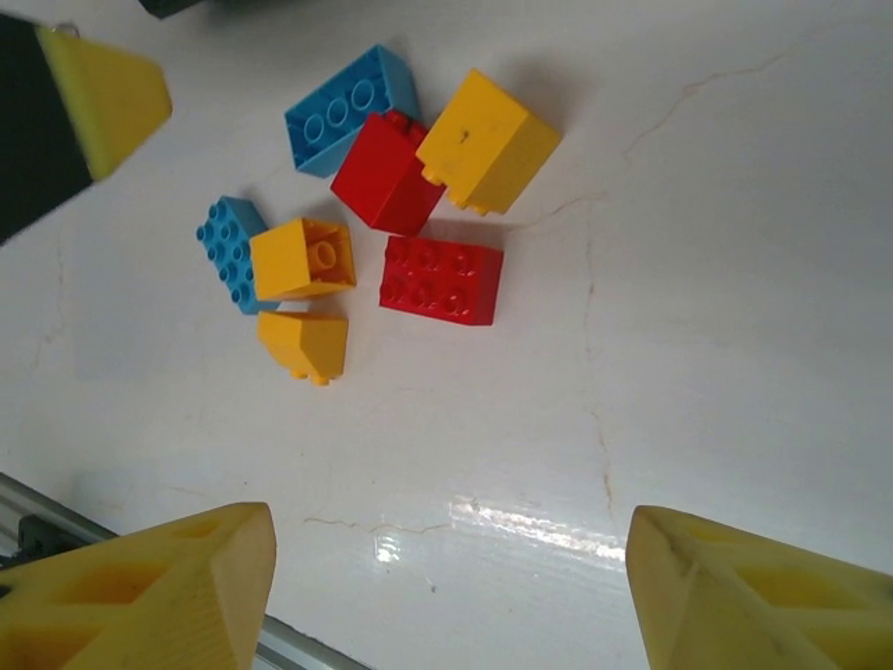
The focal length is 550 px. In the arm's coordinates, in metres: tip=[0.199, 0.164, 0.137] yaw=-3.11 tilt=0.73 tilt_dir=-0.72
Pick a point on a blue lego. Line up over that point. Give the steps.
Blue lego: at (324, 124)
Spot straight below the gripper: (639, 429)
Error right in the image ~ -0.137 m
Error up in the image ~ 0.132 m
Image right, in the arm's axes = (cos(yaw), sin(yaw)) = (cos(-3.11), sin(-3.11)) = (-1.000, -0.032)
Image up, in the arm's axes = (-sin(yaw), cos(yaw)) = (0.032, -1.000)
Move = error right * image right + error up * image up = -0.137 * (-1.000, -0.032) + 0.132 * (0.032, -1.000) = (0.141, -0.128) m
Goal = tip + move = (0.199, 0.164) + (0.141, -0.128) = (0.340, 0.036) m
Length of the move = sqrt(0.141**2 + (-0.128)**2) = 0.190 m
Lined up already (within 0.02 m)? 0.190 >= 0.02, so no
